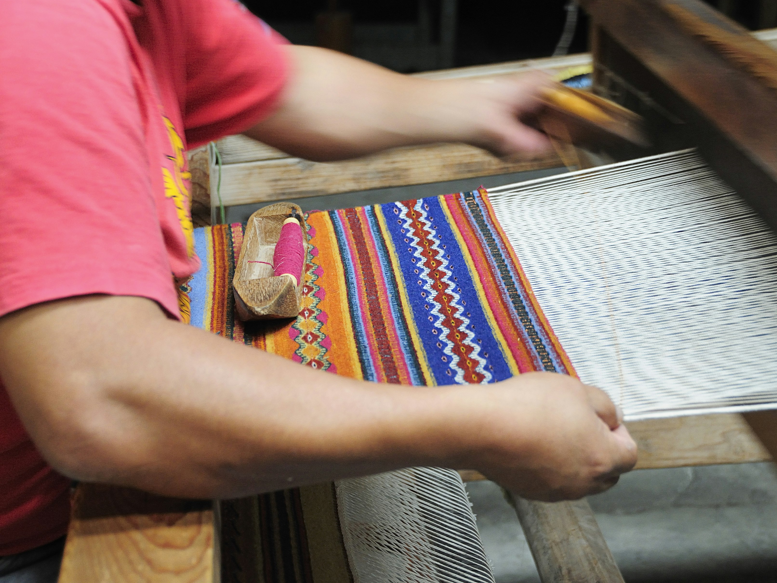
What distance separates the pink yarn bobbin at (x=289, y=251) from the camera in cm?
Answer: 132
